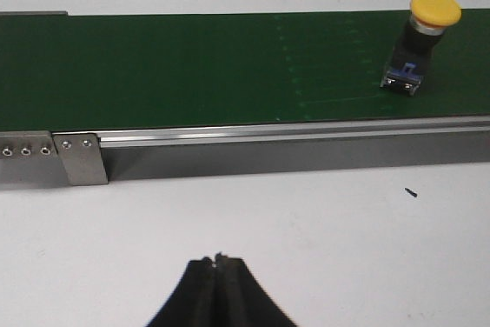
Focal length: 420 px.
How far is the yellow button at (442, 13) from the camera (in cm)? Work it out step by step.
True span ≈ 3.5 cm
Edge pixels: (413, 13), (460, 13)
Apparent span = 460 - 413 = 47 px
Distance = focal length * true span / apparent span = 420 * 3.5 / 47 = 31.3 cm
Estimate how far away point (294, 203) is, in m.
0.391
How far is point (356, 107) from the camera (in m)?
0.365
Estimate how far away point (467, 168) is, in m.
0.424
